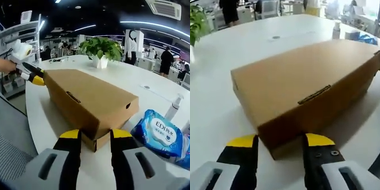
Q1. Looking from the camera, how much further away is pixel 362,23 than the cardboard shoe box @ 308,88? Tell me briefly.
A1. Looks like 219.7 cm.

Q2. Now find how far pixel 303,81 is from the cardboard shoe box @ 308,88. Tell me briefly.
A2. Roughly 1.4 cm in a straight line.

Q3. How far are pixel 310,52 and pixel 332,75 from each other? Tell me briefly.
A3. Looks like 8.2 cm.

Q4. Between pixel 368,117 and pixel 310,52, which is at greater depth? Answer in a sentence.
A4. Pixel 368,117 is deeper.

Q5. Pixel 303,81 and pixel 199,131: which one is nearer to the camera? Answer in a sentence.
A5. It's pixel 303,81.

Q6. Which sits in front relative to the camera, pixel 332,75 or pixel 290,154? Answer in a sentence.
A6. Pixel 332,75 is closer.

